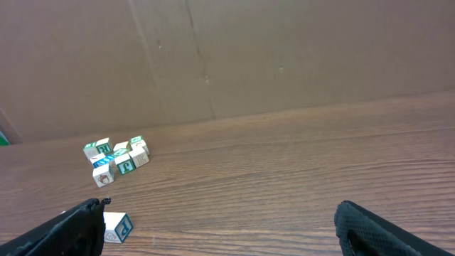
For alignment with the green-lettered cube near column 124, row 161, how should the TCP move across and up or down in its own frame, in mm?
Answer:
Left 214 millimetres, down 193 millimetres
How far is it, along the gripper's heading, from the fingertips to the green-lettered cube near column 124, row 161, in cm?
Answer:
Roughly 33.4 centimetres
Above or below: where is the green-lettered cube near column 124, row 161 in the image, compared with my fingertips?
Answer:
Above
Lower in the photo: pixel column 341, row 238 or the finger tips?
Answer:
Pixel column 341, row 238
